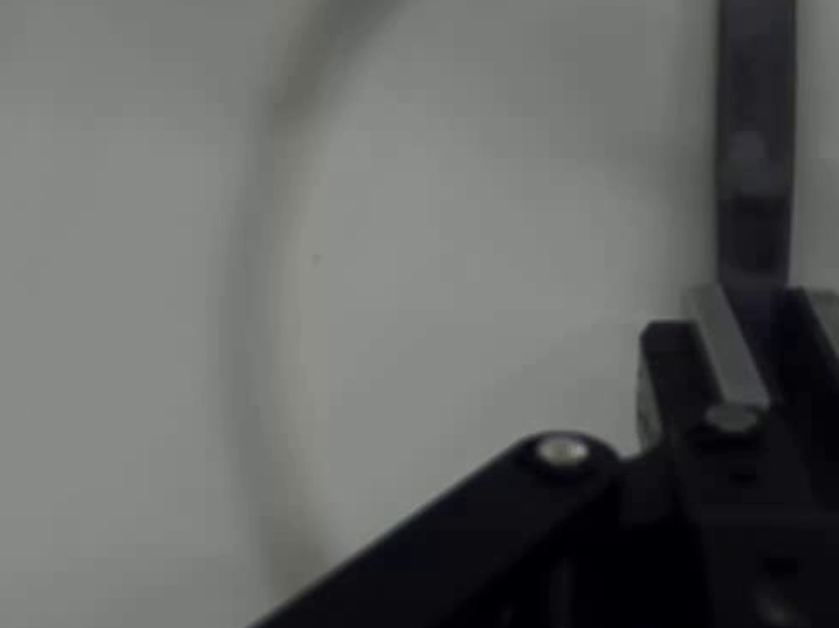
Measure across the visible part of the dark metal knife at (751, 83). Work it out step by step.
Real size ≈ 1.2 cm
Endpoints: (713, 83), (796, 84)
Size in pixels = √((796 - 713)² + (84 - 83)²) = 83 px
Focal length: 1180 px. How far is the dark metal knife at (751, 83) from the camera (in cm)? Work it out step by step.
Distance from the camera = focal length · real size / size in pixels = 1180 · 1.2 / 83 = 17.1 cm
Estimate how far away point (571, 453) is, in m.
0.121
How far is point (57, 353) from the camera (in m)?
0.181
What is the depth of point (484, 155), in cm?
18.1
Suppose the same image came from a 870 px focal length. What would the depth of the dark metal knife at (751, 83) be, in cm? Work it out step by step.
Distance from the camera = focal length · real size / size in pixels = 870 · 1.2 / 83 = 12.6 cm
